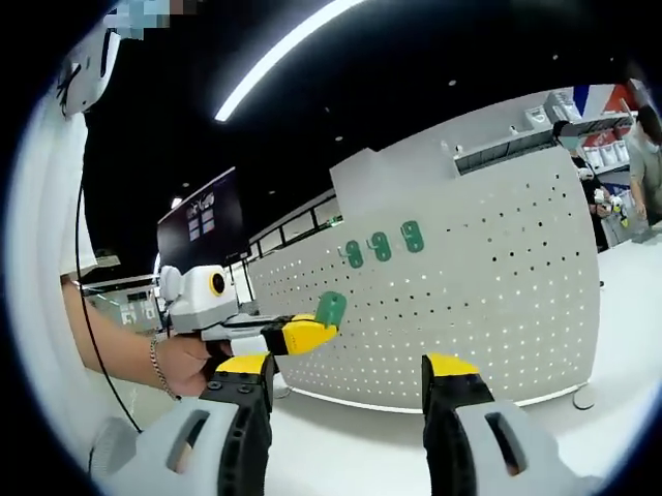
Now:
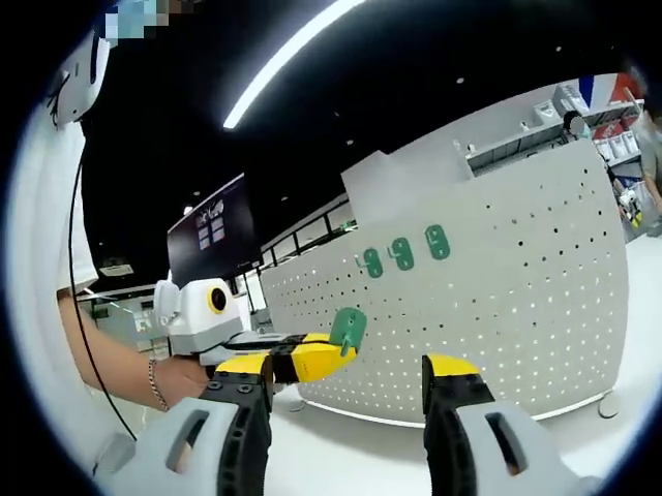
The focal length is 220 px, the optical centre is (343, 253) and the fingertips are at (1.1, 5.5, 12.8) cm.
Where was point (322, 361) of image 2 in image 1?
[308, 336]
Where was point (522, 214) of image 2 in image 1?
[493, 213]
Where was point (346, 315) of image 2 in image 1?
[329, 298]
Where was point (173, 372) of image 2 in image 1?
[174, 349]
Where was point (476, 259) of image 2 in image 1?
[449, 253]
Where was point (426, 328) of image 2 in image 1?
[402, 315]
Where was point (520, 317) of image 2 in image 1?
[491, 308]
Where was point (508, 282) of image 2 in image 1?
[480, 275]
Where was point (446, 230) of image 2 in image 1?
[420, 226]
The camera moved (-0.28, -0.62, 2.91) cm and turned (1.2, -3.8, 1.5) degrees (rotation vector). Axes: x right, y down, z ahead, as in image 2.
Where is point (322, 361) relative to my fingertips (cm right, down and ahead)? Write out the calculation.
Match in image 1: (308, 336)
Lens distortion: too large to triangulate
Depth by eye ≈ 14.8 cm
Right of the camera ≈ -1.6 cm
Down from the camera ≈ 8.0 cm
Offset = (right, down, depth) - fingertips = (-1.6, 8.0, 14.8) - (1.1, 5.5, 12.8) = (-2.7, 2.5, 2.0) cm
Between the fingers? no
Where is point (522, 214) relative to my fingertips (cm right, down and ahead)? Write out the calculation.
Match in image 1: (493, 213)
Lens distortion: too large to triangulate
Depth by eye ≈ 18.8 cm
Right of the camera ≈ 20.7 cm
Down from the camera ≈ -4.5 cm
Offset = (right, down, depth) - fingertips = (20.7, -4.5, 18.8) - (1.1, 5.5, 12.8) = (19.6, -10.0, 6.0) cm
Between the fingers? no
